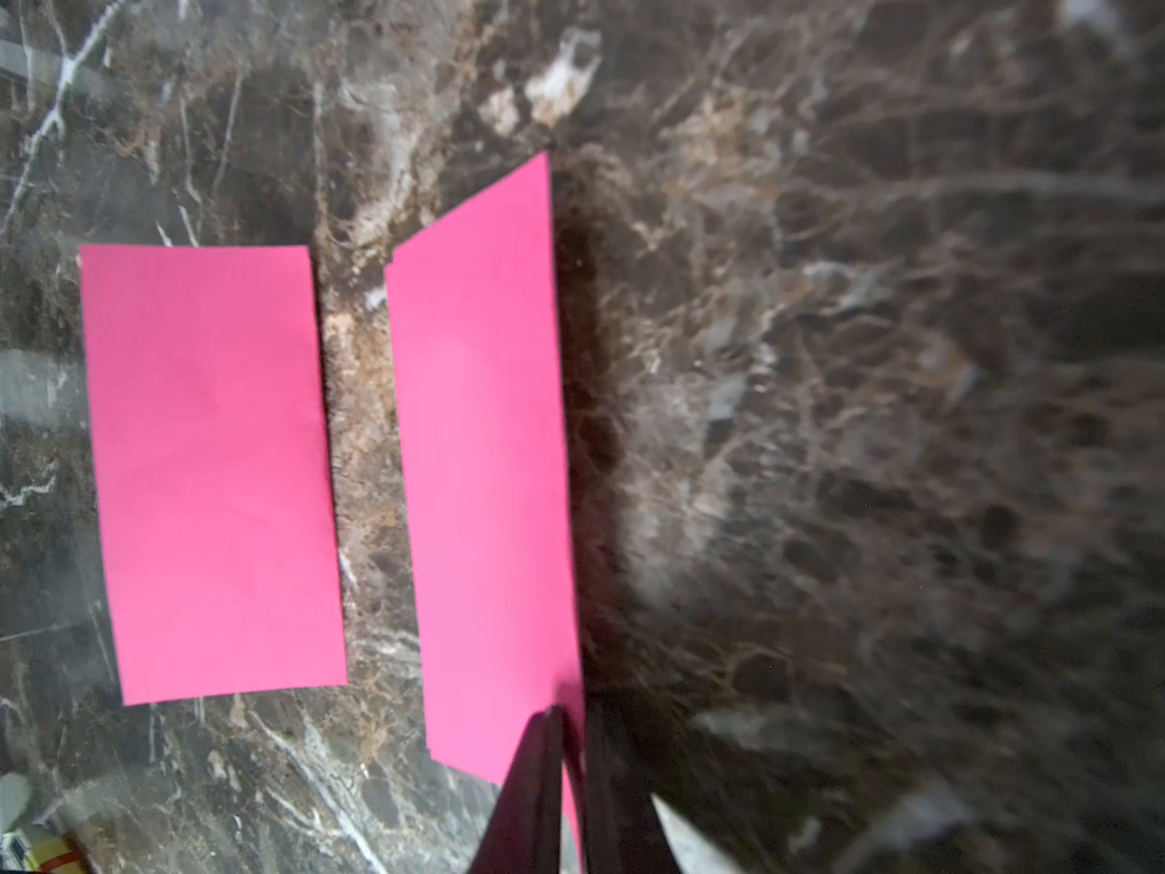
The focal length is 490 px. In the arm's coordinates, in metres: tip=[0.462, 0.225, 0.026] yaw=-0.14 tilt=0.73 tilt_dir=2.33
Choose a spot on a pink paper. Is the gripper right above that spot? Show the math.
Pink paper: at (218, 529)
Spot straight below the gripper: (594, 708)
Offset right in the image ≈ -0.109 m
Offset up in the image ≈ 0.027 m
Image right, in the arm's axes = (cos(yaw), sin(yaw)) = (cos(-0.14), sin(-0.14)) = (0.990, -0.140)
Image up, in the arm's axes = (-sin(yaw), cos(yaw)) = (0.140, 0.990)
Move = offset right × image right + offset up × image up = -0.109 × (0.990, -0.140) + 0.027 × (0.140, 0.990) = (-0.104, 0.042) m
Target = tip + move = (0.462, 0.225) + (-0.104, 0.042) = (0.358, 0.267) m
Distance to move = √((-0.104)² + 0.042²) = 0.112 m
Lined up (within 0.02 m)? 0.112 ≥ 0.02, so no
